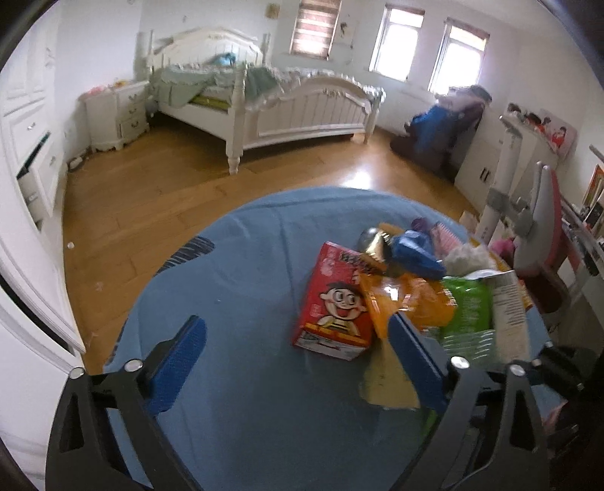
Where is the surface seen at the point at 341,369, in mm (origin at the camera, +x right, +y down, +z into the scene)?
(31, 84, 151)

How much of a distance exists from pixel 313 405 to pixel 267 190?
1314mm

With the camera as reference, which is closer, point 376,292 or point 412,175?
point 376,292

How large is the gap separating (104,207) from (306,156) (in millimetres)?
1561

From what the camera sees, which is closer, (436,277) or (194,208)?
(436,277)

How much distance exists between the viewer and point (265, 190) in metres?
1.339

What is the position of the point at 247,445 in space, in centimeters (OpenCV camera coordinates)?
(-3.1, 11.7, 10.3)

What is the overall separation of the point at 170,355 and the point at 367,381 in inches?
5.15

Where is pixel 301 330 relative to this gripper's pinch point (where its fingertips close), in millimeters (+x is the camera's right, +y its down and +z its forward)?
(3, 14, 9)

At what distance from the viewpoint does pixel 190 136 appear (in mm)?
1823

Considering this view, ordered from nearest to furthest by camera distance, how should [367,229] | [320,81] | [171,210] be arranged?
[367,229] → [171,210] → [320,81]

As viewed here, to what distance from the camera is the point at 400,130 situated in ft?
9.462

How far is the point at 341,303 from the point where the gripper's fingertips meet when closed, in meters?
0.038

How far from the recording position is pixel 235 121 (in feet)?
3.773

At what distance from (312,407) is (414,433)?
0.086m

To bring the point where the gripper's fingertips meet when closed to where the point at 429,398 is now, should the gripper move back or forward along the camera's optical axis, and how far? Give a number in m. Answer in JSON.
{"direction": "back", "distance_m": 0.069}

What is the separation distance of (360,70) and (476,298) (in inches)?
159.77

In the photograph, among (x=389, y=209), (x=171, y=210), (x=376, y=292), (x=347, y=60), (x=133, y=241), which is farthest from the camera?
(x=347, y=60)

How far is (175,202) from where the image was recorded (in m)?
1.140

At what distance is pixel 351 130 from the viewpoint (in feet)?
7.242

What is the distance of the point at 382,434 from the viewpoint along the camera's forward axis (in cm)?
11.9

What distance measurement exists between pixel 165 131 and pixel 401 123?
3.135 meters

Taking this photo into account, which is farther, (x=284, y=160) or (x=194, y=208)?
(x=284, y=160)

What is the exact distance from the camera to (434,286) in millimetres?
150

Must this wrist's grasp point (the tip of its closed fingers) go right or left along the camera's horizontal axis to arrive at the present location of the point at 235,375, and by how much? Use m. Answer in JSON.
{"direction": "left", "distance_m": 0.040}

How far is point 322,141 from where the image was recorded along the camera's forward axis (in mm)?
2188

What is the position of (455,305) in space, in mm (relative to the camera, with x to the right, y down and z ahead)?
(127, 42, 153)
